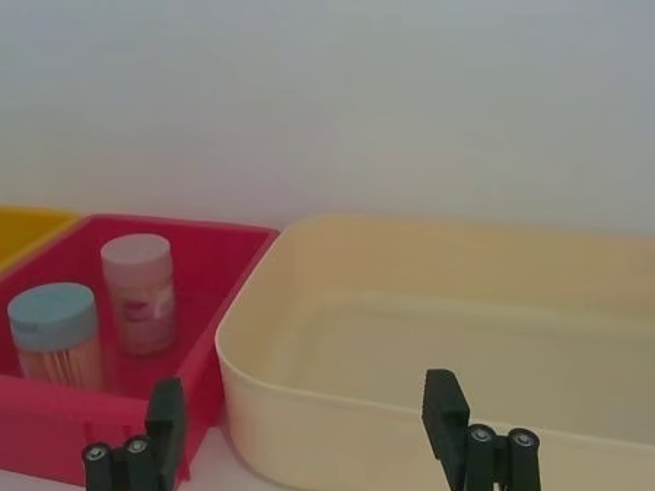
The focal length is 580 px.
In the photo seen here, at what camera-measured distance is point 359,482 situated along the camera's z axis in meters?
0.296

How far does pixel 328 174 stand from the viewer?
518 mm

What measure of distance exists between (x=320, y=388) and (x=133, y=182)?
0.299m

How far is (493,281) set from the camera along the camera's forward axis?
0.479m

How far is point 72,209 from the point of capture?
58.7 cm

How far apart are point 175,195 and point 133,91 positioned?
10.6 centimetres

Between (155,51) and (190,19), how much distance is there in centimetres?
4.5

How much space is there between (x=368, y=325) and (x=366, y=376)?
61 mm

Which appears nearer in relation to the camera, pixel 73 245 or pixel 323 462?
pixel 323 462

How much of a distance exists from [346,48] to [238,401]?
0.303m

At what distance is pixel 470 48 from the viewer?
1.470 ft

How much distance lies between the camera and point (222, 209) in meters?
0.554

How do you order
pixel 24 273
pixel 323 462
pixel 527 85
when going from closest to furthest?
pixel 323 462
pixel 24 273
pixel 527 85

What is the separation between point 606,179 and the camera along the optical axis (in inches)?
18.19

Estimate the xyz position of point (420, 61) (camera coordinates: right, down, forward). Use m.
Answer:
(0.072, -0.144, 0.460)

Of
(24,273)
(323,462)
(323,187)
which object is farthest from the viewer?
(323,187)

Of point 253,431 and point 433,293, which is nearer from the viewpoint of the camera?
point 253,431

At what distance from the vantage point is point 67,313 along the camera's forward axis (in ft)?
1.003

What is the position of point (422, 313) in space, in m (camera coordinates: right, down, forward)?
(0.077, 0.057, 0.480)

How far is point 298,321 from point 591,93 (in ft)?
0.916

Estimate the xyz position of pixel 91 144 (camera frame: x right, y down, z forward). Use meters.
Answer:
(-0.236, -0.101, 0.556)

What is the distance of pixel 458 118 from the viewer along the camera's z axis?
1.548 ft

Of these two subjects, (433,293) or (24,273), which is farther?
(433,293)
